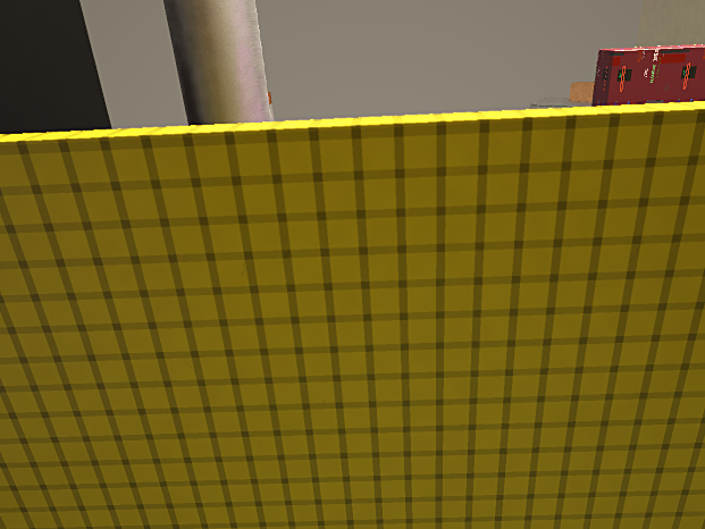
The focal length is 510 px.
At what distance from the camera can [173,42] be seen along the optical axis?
483mm

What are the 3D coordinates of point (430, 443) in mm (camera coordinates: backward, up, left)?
(-281, -99, -44)

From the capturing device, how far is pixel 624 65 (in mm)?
600

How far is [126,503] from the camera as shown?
310 mm

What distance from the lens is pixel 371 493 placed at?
298 mm

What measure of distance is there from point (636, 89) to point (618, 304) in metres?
0.49

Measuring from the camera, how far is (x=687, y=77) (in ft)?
1.97

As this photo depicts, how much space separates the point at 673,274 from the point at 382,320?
0.14 metres

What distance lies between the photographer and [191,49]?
1.529 ft

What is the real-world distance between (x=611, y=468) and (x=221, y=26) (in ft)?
1.50

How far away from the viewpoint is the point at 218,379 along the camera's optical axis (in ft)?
0.88

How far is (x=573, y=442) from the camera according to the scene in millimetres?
276

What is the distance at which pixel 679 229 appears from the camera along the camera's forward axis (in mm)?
223

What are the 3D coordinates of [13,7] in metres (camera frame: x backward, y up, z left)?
(-0.707, 0.349, 0.460)

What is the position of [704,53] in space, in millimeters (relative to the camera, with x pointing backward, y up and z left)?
(-587, 251, -420)
